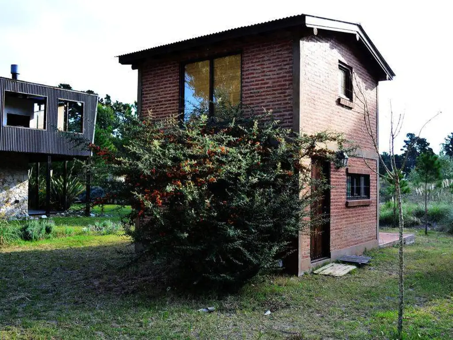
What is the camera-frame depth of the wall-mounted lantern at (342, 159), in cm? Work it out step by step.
Edge pixels: (341, 150), (341, 168)
Real span across the line of sight ≈ 35.9 cm
Span in the image = 168 - 150 = 18 px
Focal length ≈ 410 px
Distance = focal length * real span / span in the image = 410 * 35.9 / 18 = 817.7 cm
